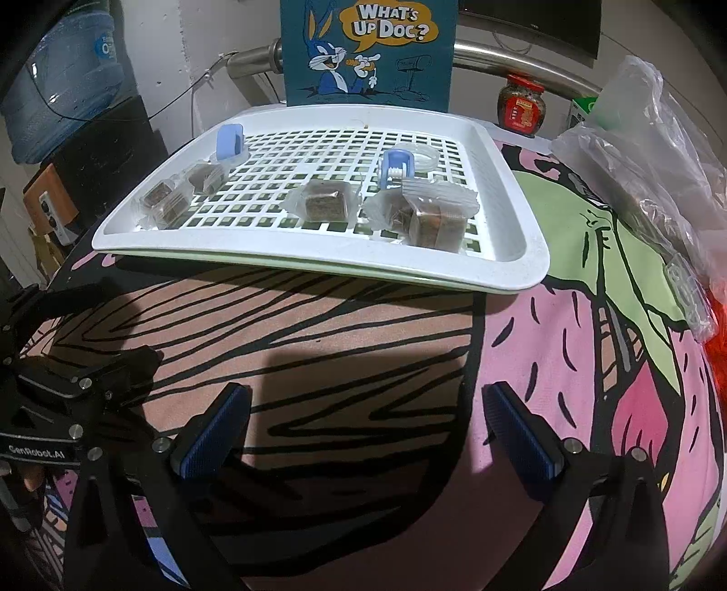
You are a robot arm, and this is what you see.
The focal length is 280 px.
camera to the spot at x=510, y=393 distance pls
[A] 0.157 meters [B] 0.056 meters [C] 0.094 meters [D] 0.033 meters
C
What's the depth to the spot at x=358, y=147?
[A] 2.269 meters [B] 0.502 meters [C] 1.067 meters [D] 0.236 meters
D
how far away is the spot at x=601, y=326 from the camera in this shot
[A] 0.212 meters [B] 0.130 meters [C] 0.049 meters [D] 0.080 meters
B
how much farther is the spot at x=207, y=101 compared to the spot at x=508, y=420
[A] 0.596 meters [B] 0.272 meters
B
How far is the spot at x=397, y=501 from where the picture was taken?
[A] 0.155 meters [B] 0.087 meters
B
Give me the depth of the spot at x=593, y=221.
[A] 0.196 meters [B] 0.070 meters [C] 0.042 meters [D] 0.117 meters
A
